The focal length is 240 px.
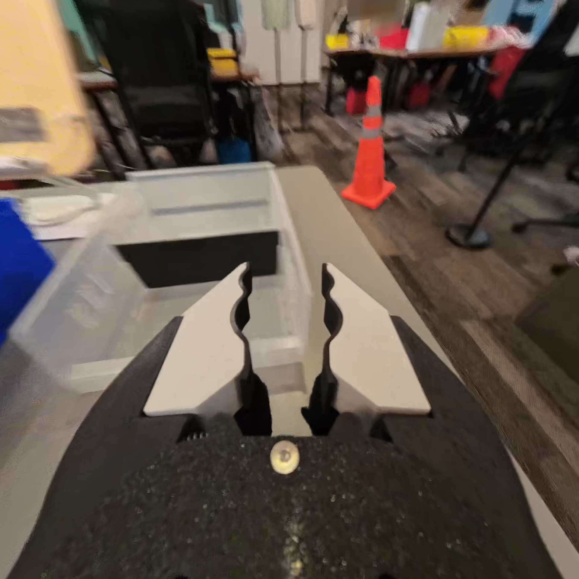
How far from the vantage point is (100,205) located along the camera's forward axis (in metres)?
0.496

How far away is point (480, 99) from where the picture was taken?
1938mm

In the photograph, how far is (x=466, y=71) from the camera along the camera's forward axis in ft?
12.785

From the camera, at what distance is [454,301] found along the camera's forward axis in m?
1.177

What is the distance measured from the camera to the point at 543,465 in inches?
29.00

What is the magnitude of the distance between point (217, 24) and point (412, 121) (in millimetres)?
3015

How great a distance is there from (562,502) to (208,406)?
114.8 cm

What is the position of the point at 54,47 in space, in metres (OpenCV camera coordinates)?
(-0.289, -0.298, 0.299)

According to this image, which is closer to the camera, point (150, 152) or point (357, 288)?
point (357, 288)

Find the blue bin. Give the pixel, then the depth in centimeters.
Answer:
(18, 266), 30.7 centimeters

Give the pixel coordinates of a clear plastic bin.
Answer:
[200, 188]

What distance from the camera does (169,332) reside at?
0.086m

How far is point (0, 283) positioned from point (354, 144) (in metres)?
3.146

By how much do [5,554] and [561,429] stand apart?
1.293 meters

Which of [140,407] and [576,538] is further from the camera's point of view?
[576,538]

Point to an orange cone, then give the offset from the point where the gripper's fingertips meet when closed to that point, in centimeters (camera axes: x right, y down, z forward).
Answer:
(369,156), offset (53.2, -86.1, 145.4)

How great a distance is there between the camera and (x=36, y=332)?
0.590ft

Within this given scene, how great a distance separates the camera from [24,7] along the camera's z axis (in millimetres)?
286

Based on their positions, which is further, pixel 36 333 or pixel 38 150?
pixel 38 150

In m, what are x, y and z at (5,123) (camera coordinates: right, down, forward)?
(-0.368, -0.215, 0.315)
